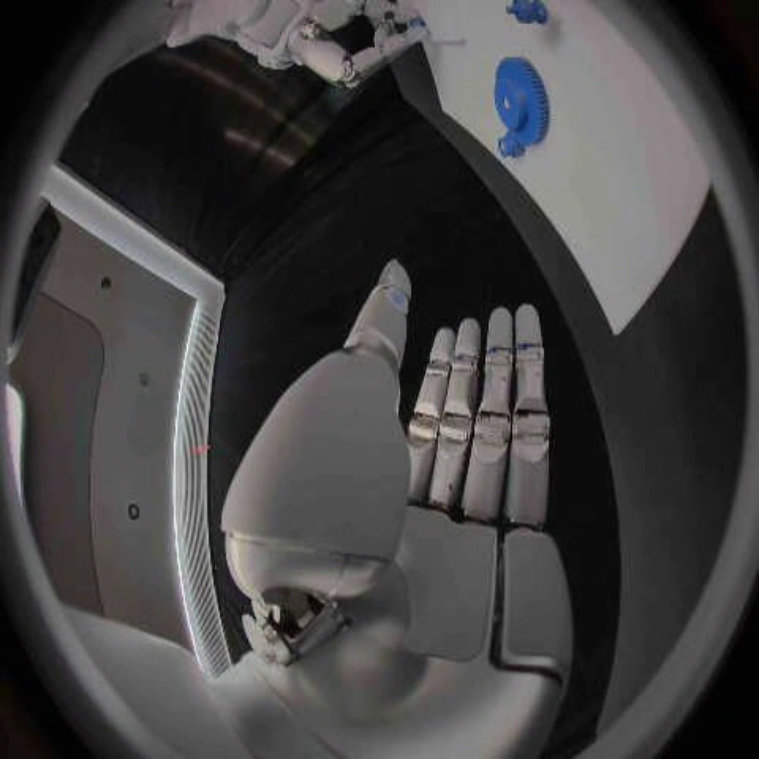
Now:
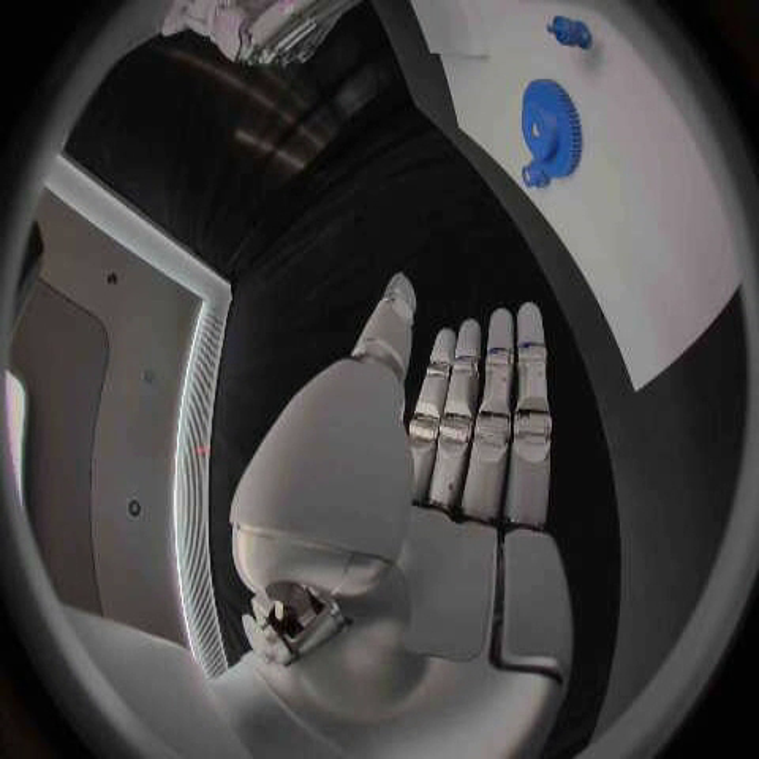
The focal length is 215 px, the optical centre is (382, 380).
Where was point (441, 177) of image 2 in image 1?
[431, 168]
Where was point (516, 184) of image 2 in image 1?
[495, 160]
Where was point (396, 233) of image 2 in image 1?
[386, 224]
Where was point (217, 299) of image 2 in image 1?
[210, 299]
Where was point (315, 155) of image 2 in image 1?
[305, 152]
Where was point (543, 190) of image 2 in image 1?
[518, 159]
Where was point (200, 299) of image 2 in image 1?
[193, 300]
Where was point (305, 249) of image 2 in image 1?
[297, 244]
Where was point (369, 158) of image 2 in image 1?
[359, 153]
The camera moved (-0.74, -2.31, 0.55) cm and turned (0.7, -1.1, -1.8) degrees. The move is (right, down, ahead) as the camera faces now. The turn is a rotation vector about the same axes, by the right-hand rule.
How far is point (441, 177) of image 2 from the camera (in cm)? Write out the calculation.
Same point in image 1: (431, 168)
Lens distortion: too large to triangulate
Depth by eye ≈ 76.7 cm
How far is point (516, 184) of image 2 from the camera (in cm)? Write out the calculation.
Same point in image 1: (495, 160)
Lens distortion: too large to triangulate
Depth by eye ≈ 17.2 cm
